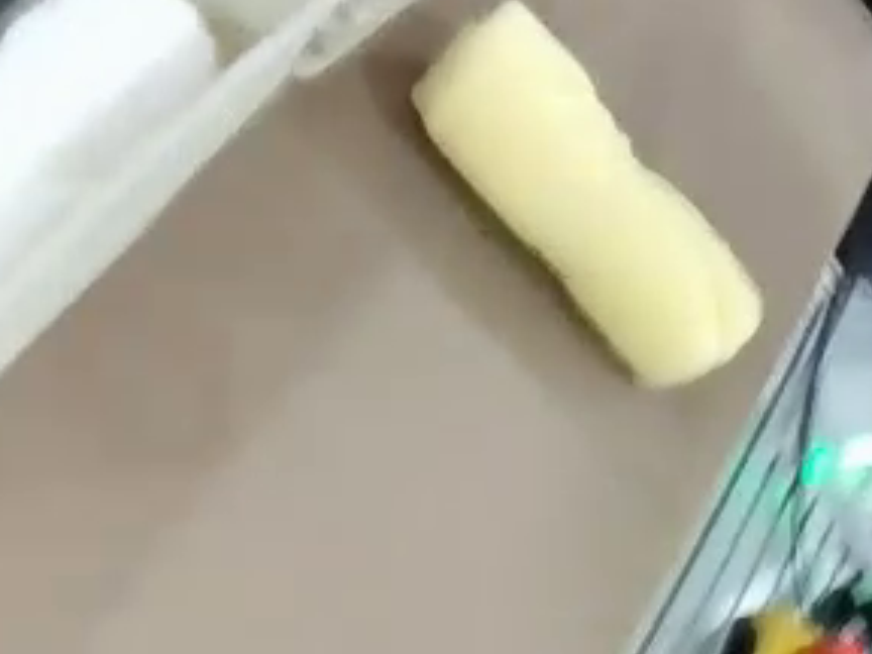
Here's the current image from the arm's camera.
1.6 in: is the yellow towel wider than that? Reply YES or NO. YES
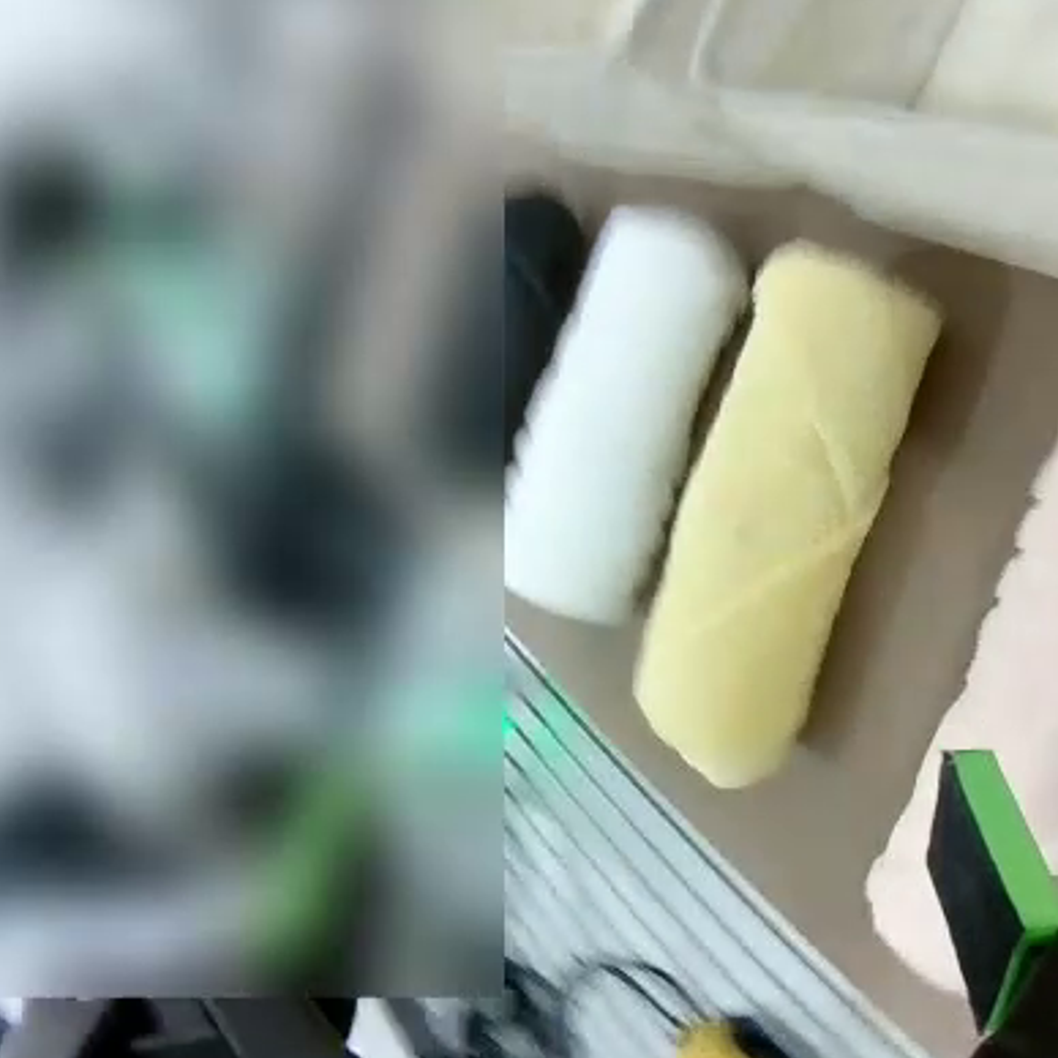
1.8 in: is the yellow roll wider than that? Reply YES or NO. YES
